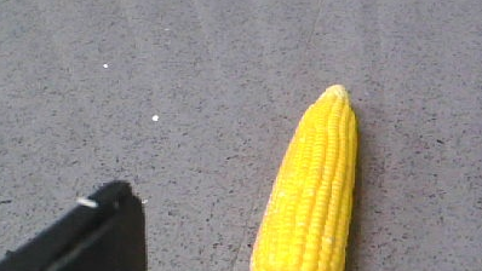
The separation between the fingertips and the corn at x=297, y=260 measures 20.6cm.
